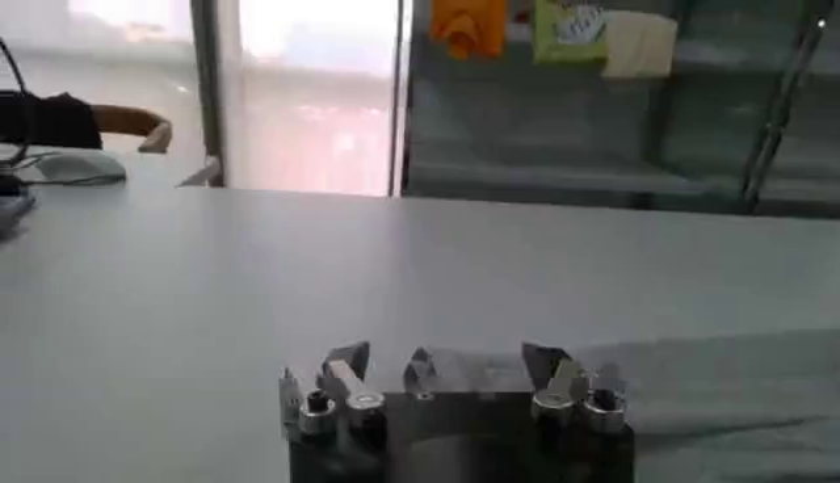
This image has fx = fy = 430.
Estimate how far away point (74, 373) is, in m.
0.256
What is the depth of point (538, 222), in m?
0.600
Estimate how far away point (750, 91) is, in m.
1.170
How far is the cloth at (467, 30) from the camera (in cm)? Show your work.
Physical size ≈ 17.7 cm
Endpoints: (432, 30), (504, 30)
Apparent size = 504 - 432 = 72 px
Distance = focal length · physical size / apparent size = 430 · 17.7 / 72 = 105.7 cm
